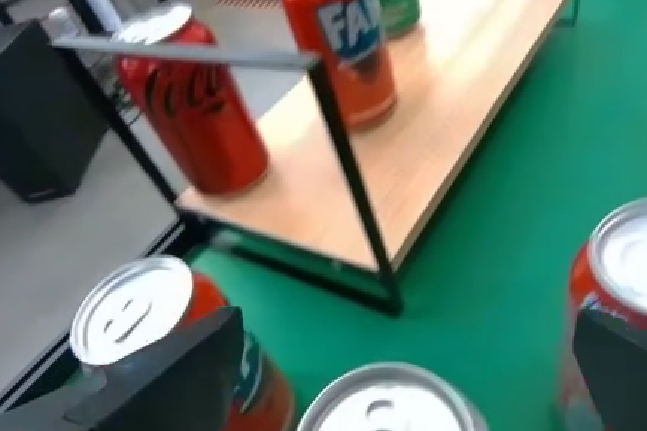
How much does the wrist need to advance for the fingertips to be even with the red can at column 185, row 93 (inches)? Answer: 8 inches.
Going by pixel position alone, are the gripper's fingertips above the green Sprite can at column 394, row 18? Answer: No.
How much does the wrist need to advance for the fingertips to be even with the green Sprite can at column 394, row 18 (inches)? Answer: 16 inches.
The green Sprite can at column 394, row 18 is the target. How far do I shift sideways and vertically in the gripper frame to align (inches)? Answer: Move 1 inch to the right and 4 inches up.
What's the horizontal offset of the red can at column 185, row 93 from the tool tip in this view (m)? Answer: Estimate: 0.12 metres to the left.
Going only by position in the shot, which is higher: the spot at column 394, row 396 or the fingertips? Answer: The fingertips are higher in the shot.
